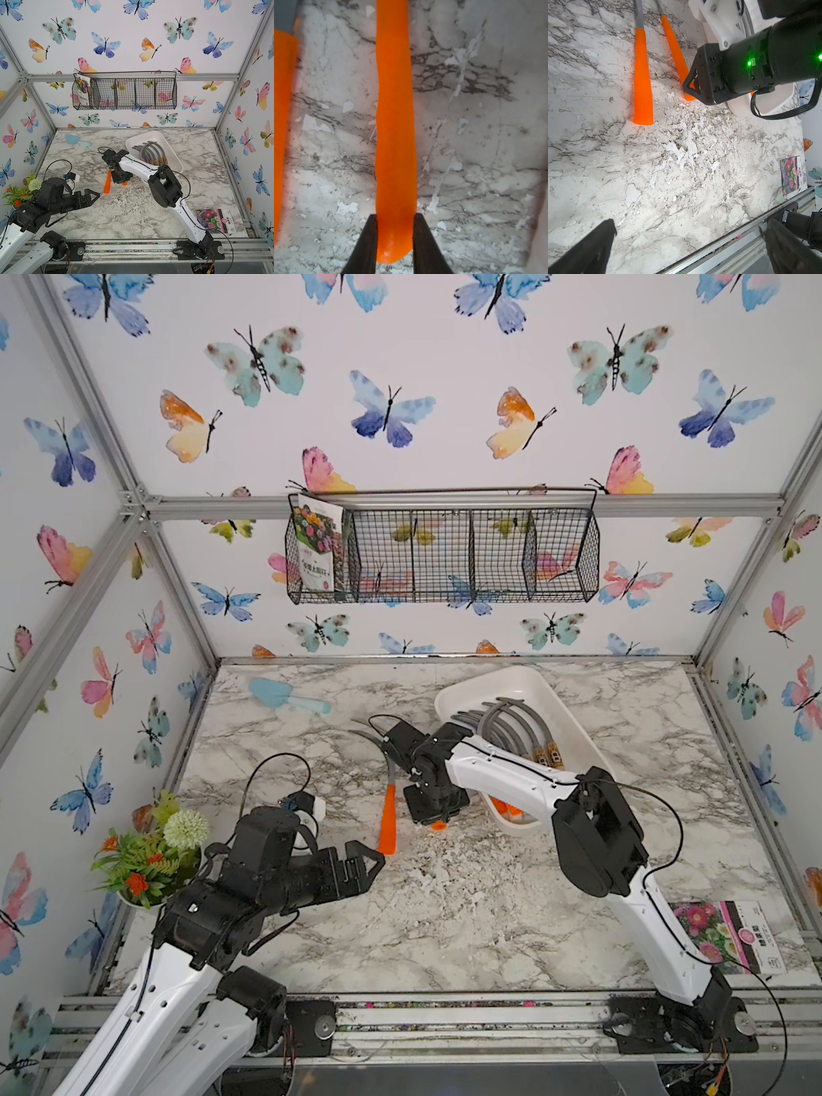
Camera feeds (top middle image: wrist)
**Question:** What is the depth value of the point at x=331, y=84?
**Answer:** Approx. 8.1cm

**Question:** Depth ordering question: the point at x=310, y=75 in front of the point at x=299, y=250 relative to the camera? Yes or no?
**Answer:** Yes

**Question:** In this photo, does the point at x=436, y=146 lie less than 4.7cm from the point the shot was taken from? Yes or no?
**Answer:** No

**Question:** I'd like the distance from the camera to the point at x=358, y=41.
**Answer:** Approx. 7.7cm

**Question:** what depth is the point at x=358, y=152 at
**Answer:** Approx. 9.5cm

